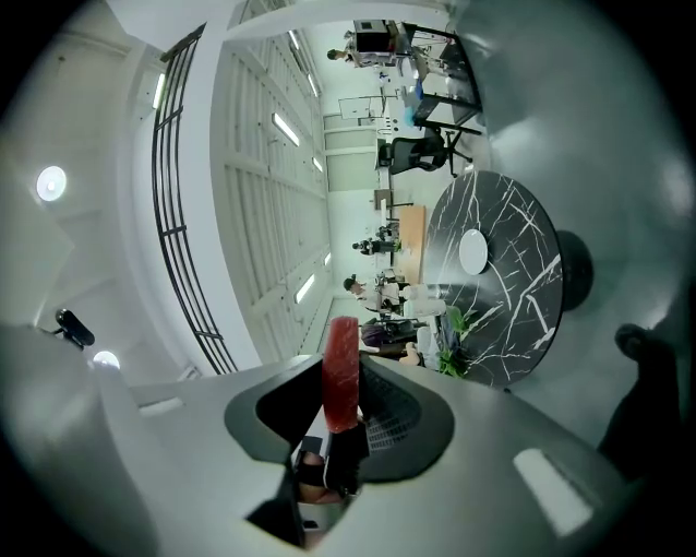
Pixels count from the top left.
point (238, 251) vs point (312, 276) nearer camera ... point (238, 251)
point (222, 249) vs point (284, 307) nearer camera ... point (222, 249)
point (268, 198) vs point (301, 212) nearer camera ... point (268, 198)
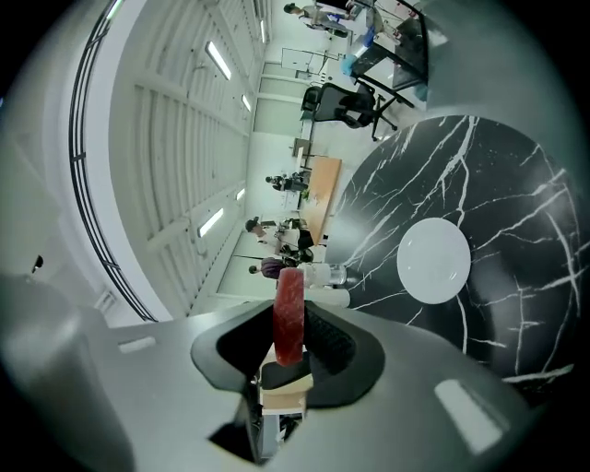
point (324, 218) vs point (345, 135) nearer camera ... point (324, 218)
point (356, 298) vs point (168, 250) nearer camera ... point (356, 298)
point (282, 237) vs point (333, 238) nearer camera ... point (333, 238)
